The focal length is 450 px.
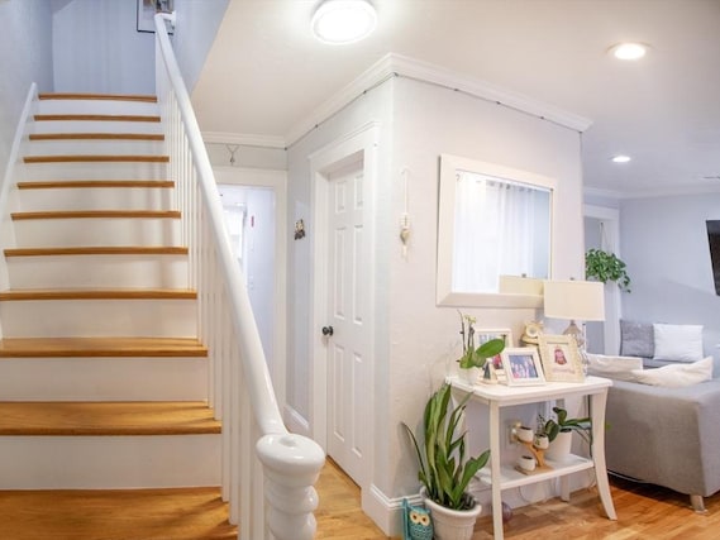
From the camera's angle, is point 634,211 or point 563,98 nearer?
point 563,98

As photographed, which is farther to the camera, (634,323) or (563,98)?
(634,323)

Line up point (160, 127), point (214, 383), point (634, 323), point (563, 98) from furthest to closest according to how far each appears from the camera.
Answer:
point (634, 323)
point (160, 127)
point (563, 98)
point (214, 383)

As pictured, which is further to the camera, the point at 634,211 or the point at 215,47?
the point at 634,211

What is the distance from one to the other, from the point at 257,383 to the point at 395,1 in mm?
1553

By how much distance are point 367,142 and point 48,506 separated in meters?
2.05

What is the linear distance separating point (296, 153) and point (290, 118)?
363 mm

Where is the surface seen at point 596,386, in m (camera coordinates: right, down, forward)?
(1.29, 0.64, 2.49)

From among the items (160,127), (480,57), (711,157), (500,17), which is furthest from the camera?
(711,157)

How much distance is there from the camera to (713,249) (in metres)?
5.27

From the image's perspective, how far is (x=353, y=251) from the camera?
2859mm

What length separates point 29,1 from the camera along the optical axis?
3.08 meters

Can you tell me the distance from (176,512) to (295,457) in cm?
80

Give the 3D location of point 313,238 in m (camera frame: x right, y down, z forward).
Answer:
(-0.33, -0.22, 3.18)

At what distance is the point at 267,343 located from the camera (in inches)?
173

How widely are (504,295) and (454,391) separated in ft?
2.17

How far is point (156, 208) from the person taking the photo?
2.48m

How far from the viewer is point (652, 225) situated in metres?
5.69

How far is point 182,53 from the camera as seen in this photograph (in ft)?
9.63

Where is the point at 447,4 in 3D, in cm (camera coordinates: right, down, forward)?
(34, -103, 176)

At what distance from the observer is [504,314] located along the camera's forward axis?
268 cm

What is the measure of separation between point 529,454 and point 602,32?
2147 mm

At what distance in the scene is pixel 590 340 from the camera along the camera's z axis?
5.47m
